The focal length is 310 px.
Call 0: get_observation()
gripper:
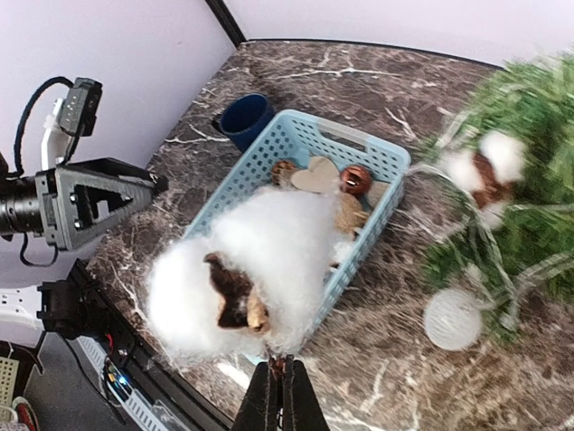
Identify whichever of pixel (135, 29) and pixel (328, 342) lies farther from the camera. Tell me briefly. Pixel (135, 29).
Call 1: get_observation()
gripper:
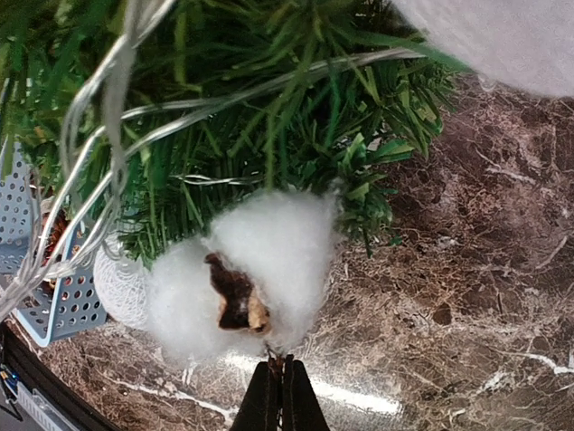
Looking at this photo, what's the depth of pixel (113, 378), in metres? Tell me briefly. Roughly 0.271 m.
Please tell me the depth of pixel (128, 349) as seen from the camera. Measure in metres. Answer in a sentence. It's about 0.270 m away.
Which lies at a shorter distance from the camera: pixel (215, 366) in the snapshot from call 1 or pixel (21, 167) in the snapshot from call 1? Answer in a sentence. It's pixel (215, 366) in the snapshot from call 1.
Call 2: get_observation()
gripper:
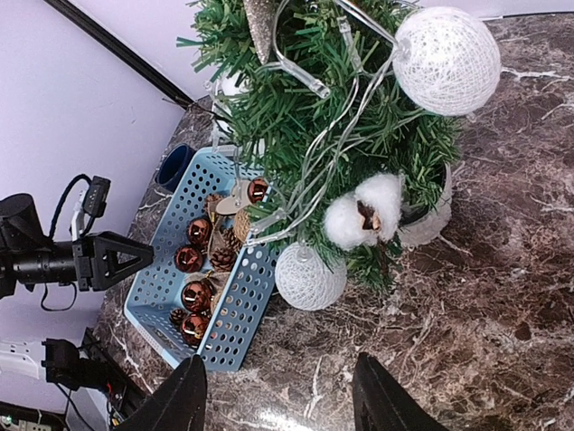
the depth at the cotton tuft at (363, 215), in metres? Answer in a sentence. That's 0.158 m.
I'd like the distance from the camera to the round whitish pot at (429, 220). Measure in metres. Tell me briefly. Looks like 0.257 m.
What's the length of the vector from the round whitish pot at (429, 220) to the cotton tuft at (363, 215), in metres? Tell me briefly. roughly 0.131 m
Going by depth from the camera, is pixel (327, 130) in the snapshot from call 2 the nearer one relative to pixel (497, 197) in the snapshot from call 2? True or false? True
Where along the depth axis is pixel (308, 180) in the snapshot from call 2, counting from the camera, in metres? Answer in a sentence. The camera is 0.155 m from pixel (308, 180) in the snapshot from call 2.
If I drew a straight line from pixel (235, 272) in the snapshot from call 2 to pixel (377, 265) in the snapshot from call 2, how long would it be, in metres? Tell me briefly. Just about 0.182 m.
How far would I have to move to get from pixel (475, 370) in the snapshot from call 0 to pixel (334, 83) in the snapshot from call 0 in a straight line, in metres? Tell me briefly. roughly 0.521 m
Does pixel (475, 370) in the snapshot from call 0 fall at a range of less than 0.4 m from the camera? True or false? True
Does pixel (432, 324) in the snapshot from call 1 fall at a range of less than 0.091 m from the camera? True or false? False
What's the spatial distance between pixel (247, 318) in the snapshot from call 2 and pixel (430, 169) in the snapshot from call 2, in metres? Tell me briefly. Just about 0.276 m.
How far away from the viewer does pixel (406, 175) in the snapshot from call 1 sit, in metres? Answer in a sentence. It's about 0.228 m away.
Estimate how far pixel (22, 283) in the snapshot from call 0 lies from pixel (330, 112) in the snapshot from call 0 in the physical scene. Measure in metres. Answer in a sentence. My estimate is 0.752 m.
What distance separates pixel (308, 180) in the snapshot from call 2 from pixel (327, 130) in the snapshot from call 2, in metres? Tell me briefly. roughly 0.028 m
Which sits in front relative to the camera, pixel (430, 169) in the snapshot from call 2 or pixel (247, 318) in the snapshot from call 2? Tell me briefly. pixel (430, 169) in the snapshot from call 2
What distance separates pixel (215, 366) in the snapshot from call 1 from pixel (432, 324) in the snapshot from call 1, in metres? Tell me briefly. Straight line: 0.184 m.
